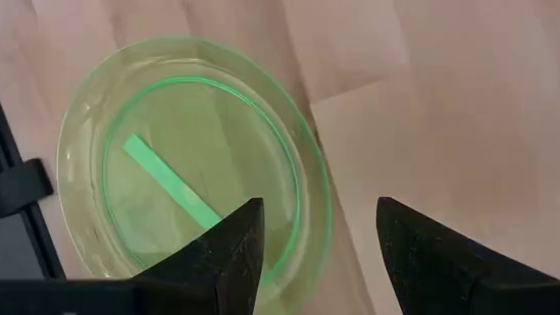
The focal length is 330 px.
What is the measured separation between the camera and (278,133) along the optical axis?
158 millimetres

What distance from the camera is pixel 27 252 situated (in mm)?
230

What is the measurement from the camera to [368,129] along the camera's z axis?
0.144 m

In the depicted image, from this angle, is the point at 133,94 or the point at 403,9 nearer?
the point at 403,9

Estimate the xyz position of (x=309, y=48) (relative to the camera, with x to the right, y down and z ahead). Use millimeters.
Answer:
(13, -49, 147)

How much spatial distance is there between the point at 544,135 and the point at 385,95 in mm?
62

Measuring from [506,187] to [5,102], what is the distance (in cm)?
28.5

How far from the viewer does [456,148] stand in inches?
5.28

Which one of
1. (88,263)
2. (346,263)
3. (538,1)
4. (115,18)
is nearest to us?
(538,1)

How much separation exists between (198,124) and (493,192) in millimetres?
139

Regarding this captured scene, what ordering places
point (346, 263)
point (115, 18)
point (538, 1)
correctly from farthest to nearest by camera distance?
1. point (115, 18)
2. point (346, 263)
3. point (538, 1)

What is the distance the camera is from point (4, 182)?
217 millimetres

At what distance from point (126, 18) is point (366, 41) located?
126 mm

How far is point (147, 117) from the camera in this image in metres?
0.182

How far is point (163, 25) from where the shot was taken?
0.556 feet

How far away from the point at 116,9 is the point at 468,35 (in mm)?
172

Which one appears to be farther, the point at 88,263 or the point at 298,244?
the point at 88,263

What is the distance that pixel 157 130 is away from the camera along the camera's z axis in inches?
7.14

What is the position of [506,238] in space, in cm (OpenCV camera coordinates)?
(9.4, 3.4, 13.3)

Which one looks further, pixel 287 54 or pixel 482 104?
pixel 287 54

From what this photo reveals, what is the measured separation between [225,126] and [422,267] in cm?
11.7

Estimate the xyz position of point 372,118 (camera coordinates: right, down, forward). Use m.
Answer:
(0.041, -0.017, 0.143)

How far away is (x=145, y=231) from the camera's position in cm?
19.6
